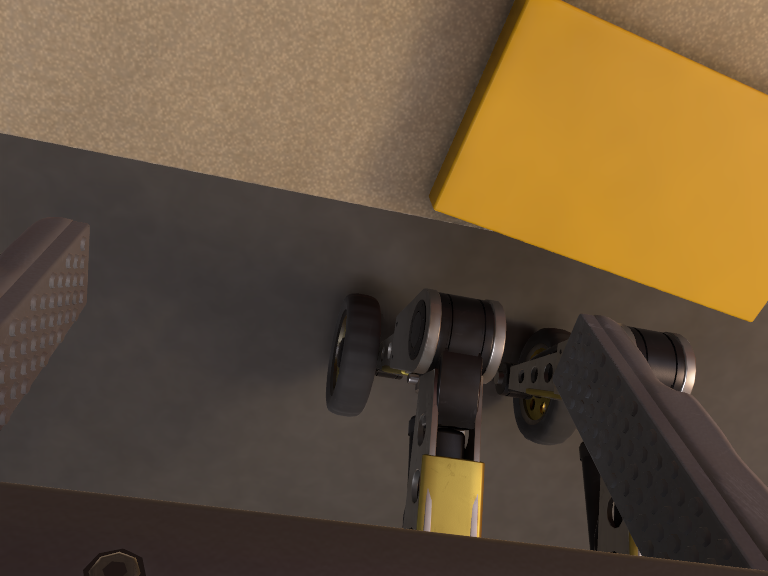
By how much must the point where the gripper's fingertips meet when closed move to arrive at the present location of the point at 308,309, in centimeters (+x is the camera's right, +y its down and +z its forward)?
(-12.8, 3.5, 105.5)

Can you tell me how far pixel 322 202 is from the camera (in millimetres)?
1115

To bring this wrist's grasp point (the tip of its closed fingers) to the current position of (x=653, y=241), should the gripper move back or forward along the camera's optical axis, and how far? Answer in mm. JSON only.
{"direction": "forward", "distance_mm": 229}

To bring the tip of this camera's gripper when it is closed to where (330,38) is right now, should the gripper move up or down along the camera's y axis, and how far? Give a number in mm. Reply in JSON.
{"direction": "up", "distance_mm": 132}

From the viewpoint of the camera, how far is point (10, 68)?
334mm

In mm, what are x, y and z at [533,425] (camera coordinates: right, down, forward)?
(265, 243, 1170)

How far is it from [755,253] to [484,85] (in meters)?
0.19

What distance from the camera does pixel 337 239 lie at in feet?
3.77

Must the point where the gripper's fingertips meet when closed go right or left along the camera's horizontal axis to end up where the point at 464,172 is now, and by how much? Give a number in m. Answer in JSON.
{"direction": "right", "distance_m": 0.053}

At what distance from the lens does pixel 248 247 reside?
3.750ft

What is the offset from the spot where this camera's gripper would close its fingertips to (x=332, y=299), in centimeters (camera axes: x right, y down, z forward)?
(-8.4, 1.6, 104.9)

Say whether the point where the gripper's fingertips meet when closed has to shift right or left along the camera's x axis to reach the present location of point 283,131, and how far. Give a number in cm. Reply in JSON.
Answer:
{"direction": "left", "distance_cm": 4.5}

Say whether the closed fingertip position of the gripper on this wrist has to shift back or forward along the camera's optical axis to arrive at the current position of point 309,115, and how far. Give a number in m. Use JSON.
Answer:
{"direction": "forward", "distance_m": 0.203}

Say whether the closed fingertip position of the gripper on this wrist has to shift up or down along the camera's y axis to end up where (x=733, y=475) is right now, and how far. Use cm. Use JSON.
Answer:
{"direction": "down", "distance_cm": 2.7}

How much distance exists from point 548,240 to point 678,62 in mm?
111

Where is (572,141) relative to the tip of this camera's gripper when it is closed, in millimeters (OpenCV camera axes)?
(110, -82, 198)

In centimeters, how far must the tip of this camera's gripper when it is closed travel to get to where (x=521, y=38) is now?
22.7

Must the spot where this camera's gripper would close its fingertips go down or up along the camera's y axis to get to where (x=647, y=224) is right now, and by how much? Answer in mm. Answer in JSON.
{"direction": "up", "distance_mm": 41}

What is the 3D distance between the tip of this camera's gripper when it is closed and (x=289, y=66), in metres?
0.23
